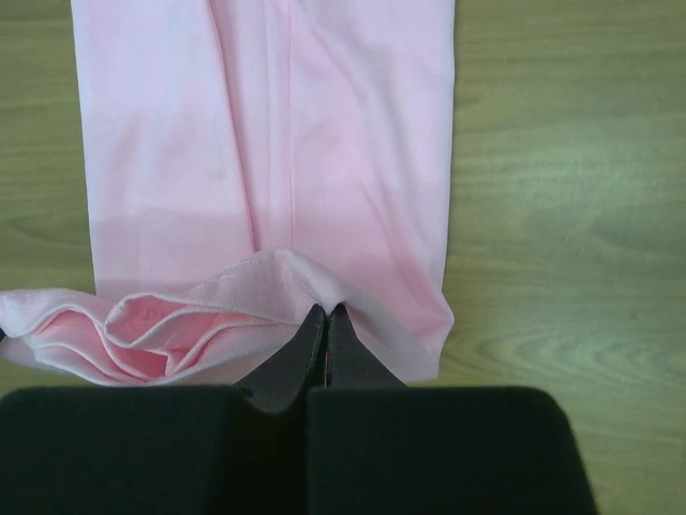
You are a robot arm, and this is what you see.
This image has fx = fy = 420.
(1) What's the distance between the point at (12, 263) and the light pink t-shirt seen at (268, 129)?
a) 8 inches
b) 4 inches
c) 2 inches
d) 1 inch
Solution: a
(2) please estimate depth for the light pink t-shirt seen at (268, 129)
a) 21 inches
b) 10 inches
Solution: b
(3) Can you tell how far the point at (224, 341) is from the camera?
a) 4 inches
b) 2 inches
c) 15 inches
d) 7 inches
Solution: d
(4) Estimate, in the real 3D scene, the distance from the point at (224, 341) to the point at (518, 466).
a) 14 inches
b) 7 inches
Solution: b
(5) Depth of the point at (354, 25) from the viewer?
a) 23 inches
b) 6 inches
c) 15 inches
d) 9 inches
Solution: d
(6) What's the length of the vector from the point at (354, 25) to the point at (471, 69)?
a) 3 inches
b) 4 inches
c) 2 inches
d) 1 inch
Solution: a
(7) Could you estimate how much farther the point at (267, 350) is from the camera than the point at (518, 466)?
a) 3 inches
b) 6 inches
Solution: b
